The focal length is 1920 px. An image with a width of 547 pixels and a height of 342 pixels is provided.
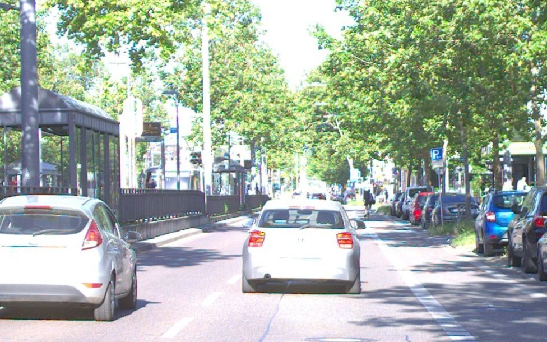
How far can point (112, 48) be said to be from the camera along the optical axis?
6026 centimetres

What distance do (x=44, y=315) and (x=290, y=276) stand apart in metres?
6.79

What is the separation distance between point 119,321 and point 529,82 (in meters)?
29.5

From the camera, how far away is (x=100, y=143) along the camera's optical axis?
42199 millimetres

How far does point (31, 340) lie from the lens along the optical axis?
735 inches

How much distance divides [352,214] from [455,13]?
18491 mm

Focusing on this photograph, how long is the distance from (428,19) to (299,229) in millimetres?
22780

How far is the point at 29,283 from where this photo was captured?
21045mm

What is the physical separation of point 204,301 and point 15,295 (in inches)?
167

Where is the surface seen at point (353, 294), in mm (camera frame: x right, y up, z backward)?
(1113, -1709, -26646)

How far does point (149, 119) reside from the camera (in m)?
55.1

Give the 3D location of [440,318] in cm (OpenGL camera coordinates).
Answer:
(198, -173, -2271)

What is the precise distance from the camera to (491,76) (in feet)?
166

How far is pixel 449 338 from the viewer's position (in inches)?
767

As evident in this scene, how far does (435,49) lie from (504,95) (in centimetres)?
469

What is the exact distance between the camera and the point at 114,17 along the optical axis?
58113 mm

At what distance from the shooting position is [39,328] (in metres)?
20.2

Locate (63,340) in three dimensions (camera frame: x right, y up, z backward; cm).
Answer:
(-203, -162, -1856)
